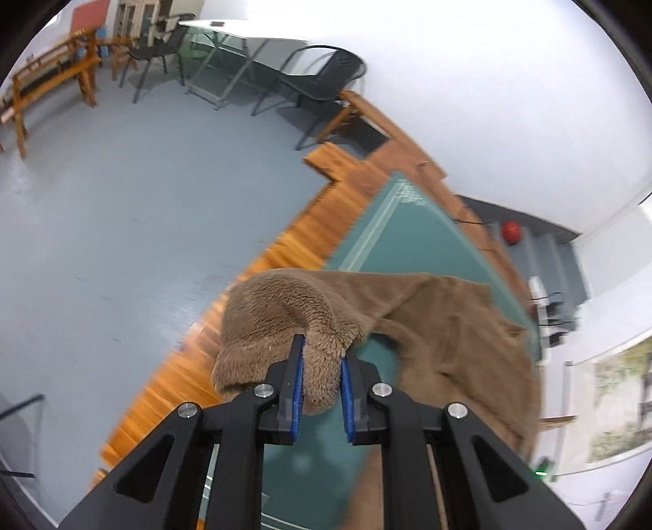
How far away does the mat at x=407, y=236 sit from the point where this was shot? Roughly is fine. Roughly 50 centimeters.
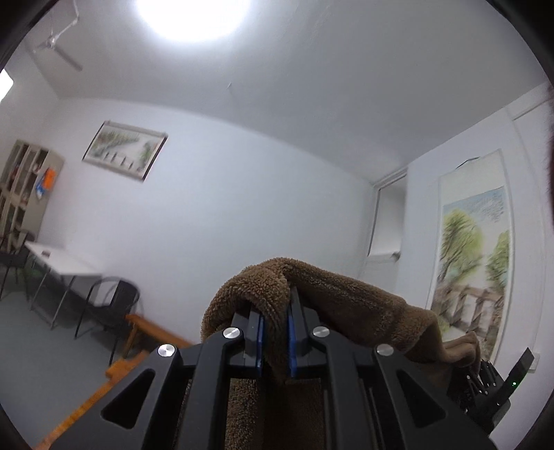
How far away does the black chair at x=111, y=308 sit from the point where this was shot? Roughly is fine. Roughly 171 centimeters.
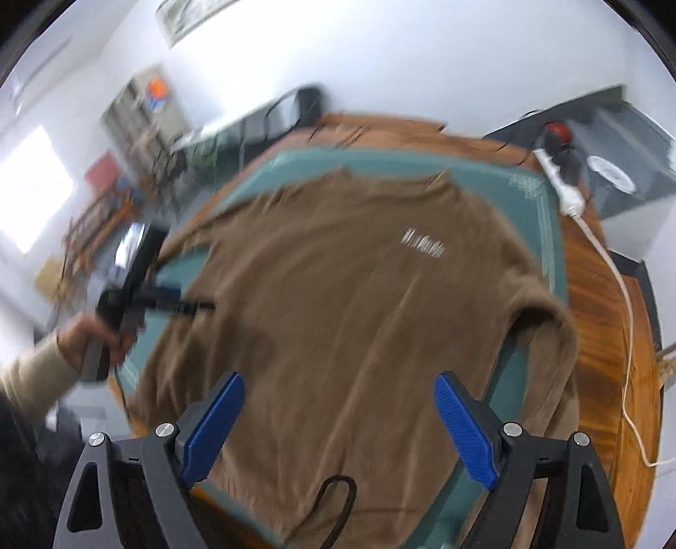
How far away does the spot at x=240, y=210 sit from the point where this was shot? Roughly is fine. Roughly 58 centimeters.
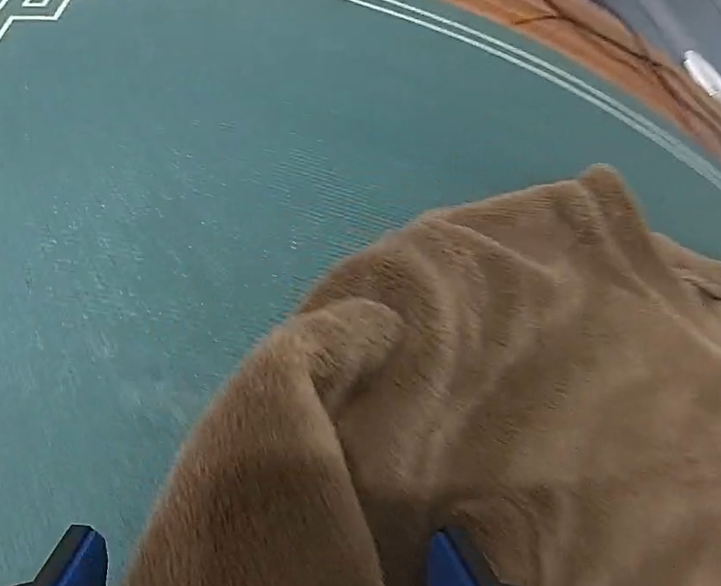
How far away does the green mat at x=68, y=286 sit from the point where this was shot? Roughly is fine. Roughly 16 centimeters.
